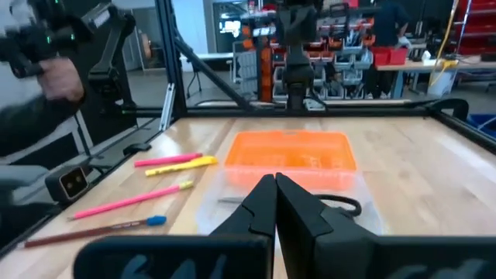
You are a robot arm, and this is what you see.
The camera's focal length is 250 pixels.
Which way, left or right, would I slide the gripper in a photo edit to move it away from the pink pen at (178, 159)?
1) right 2) left
Answer: 1
Suppose the blue cap at (157, 220) gets bumped leftward in the photo. Does that move it toward the centre?
1) no 2) yes
Answer: 1
A crop window starts centred on the image; to bring it closer to the blue cap at (157, 220), should it slide right or left?
1) right 2) left
Answer: 2
